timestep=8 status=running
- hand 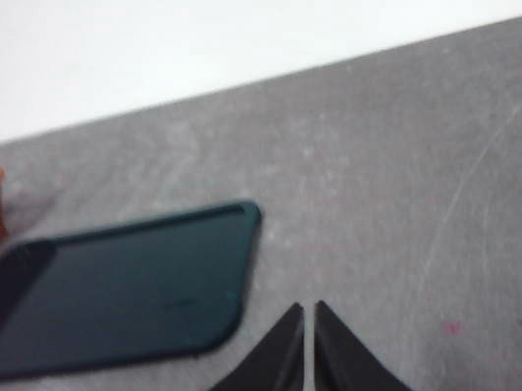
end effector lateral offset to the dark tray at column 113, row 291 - 15.4 cm to the left
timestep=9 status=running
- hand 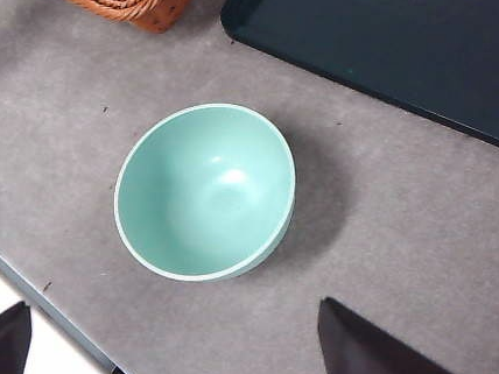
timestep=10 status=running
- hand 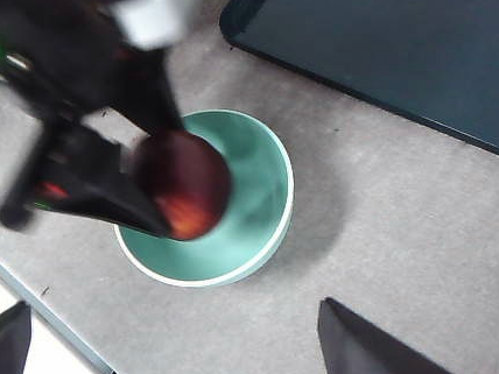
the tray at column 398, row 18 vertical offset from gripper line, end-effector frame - 5.0 cm up
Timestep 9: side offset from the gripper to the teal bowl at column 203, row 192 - 2.0 cm to the right
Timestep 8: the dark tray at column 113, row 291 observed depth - 35.4 cm
